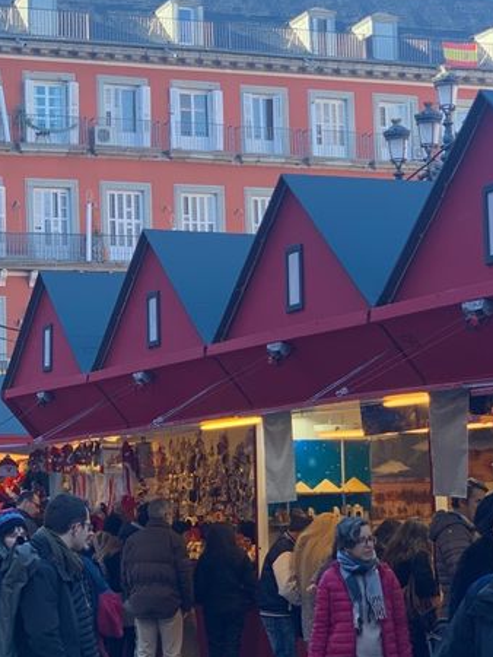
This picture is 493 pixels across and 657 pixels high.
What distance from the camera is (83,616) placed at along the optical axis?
770 cm

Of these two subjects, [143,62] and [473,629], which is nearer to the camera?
[473,629]

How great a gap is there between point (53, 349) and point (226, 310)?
5884 millimetres

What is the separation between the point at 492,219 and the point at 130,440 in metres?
7.94

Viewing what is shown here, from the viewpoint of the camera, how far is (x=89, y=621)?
25.5 feet

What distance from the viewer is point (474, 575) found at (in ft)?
23.5

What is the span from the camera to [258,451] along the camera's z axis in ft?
56.9

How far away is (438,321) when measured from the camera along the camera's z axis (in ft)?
45.0

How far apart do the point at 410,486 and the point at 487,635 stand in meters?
12.3

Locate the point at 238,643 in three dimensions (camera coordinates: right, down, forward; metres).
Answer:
(-0.07, 2.66, 14.63)

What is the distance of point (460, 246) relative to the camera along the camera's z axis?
45.4 ft

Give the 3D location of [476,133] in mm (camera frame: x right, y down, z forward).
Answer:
(1846, -1566, 13835)

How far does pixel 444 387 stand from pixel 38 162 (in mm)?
41422

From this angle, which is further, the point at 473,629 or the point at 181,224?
the point at 181,224

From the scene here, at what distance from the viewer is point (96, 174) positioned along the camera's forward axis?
53061mm

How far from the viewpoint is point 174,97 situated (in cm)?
5388

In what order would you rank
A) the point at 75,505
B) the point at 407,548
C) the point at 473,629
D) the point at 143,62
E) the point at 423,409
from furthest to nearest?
1. the point at 143,62
2. the point at 423,409
3. the point at 407,548
4. the point at 75,505
5. the point at 473,629

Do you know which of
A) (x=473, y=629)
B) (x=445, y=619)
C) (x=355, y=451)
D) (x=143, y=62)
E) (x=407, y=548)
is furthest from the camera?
(x=143, y=62)

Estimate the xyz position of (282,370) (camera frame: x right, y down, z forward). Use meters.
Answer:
(0.34, 0.40, 16.47)

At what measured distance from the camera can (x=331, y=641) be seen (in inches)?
372

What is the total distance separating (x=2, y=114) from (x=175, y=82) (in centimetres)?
568

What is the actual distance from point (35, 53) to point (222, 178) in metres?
7.02
